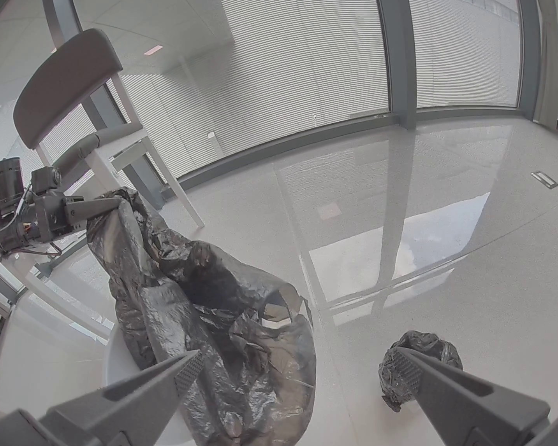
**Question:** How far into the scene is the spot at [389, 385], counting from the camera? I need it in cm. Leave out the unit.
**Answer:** 18.5

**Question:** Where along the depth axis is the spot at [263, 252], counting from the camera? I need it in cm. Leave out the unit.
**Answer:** 57.7

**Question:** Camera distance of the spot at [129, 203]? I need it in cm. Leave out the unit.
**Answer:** 23.1

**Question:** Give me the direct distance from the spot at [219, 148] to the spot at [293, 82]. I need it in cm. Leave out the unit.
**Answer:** 51.3

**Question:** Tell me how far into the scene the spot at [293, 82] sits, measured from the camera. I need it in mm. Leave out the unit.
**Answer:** 932

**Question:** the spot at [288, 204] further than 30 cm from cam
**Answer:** yes

